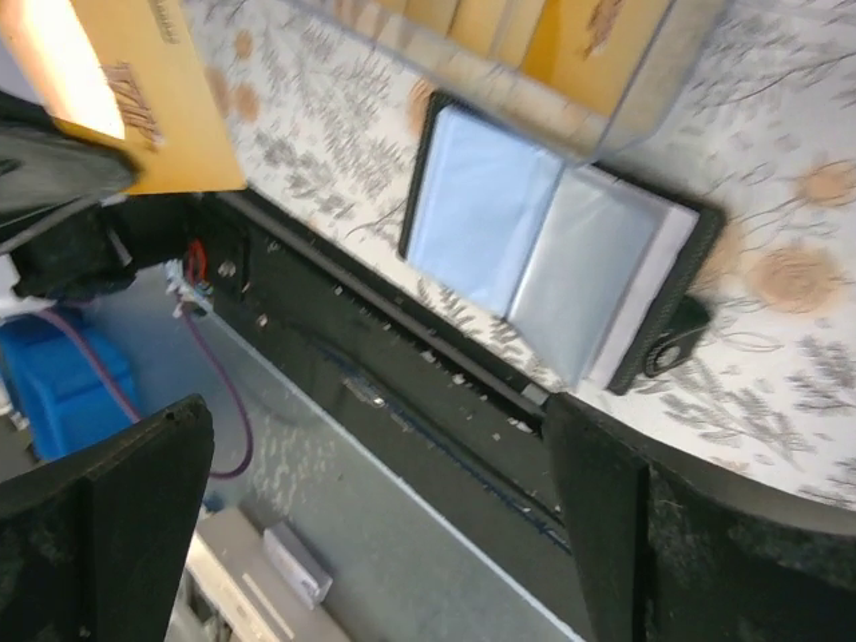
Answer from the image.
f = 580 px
**Question:** How long is the wallet @ (570,246) at its longest point?
1: 670 millimetres 2: 167 millimetres 3: 334 millimetres
**Answer:** 2: 167 millimetres

**Question:** Before the grasp: does the wallet @ (570,246) fit within a 47 millimetres grip aperture?
1: No 2: Yes
**Answer:** 1: No

